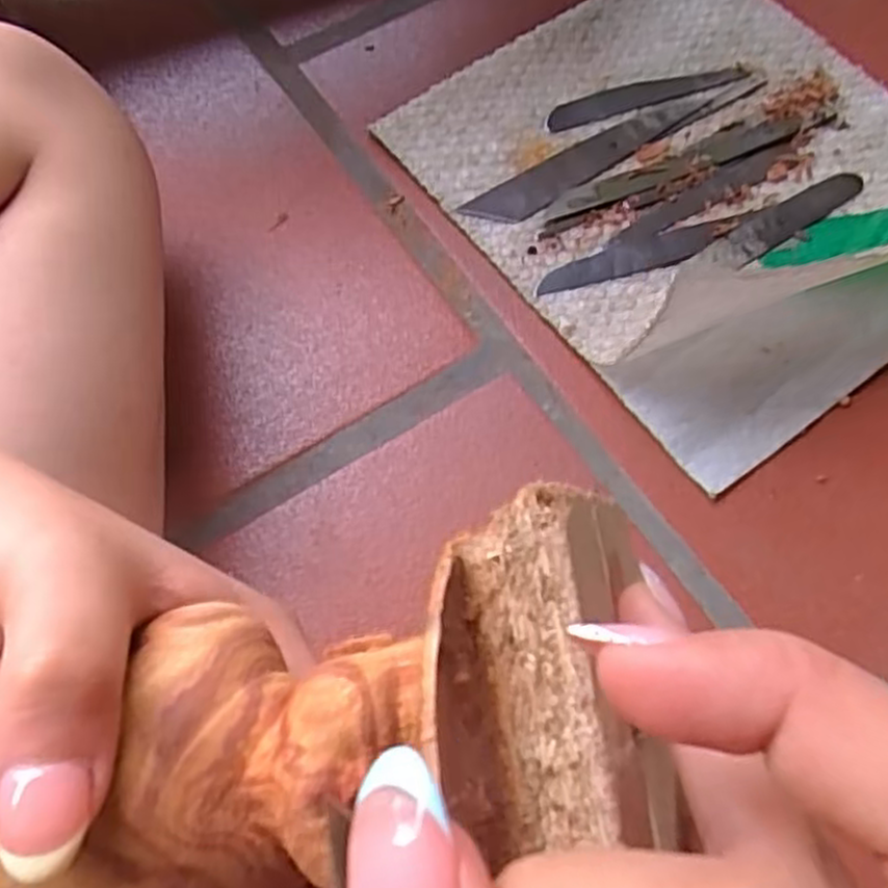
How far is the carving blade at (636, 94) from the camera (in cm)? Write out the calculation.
Edge pixels: (546, 122), (742, 65)
True size: about 13.0 cm
Size in pixels = sqrt((742 - 546)^2 + (122 - 65)^2) = 204 px
Focal length: about 800 px
Depth = focal length * true size / size in pixels = 800 * 13.0 / 204 = 51.0 cm
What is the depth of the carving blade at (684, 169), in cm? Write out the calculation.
Edge pixels: (536, 234), (833, 113)
True size: about 19.3 cm
Size in pixels = sqrt((833 - 536)^2 + (234 - 113)^2) = 321 px
Depth = focal length * true size / size in pixels = 800 * 19.3 / 321 = 48.1 cm
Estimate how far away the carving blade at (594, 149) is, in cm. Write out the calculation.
Edge pixels: (487, 219), (747, 77)
True size: about 18.2 cm
Size in pixels = sqrt((747 - 487)^2 + (219 - 77)^2) = 296 px
Depth = focal length * true size / size in pixels = 800 * 18.2 / 296 = 49.2 cm
